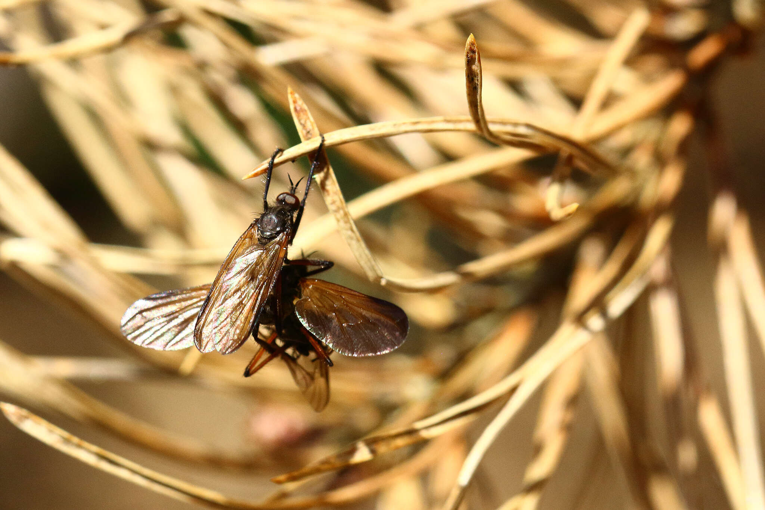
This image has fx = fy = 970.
will need to grip the mating fly pair, how wide is it
(in cm)
Answer: 1.5 centimetres
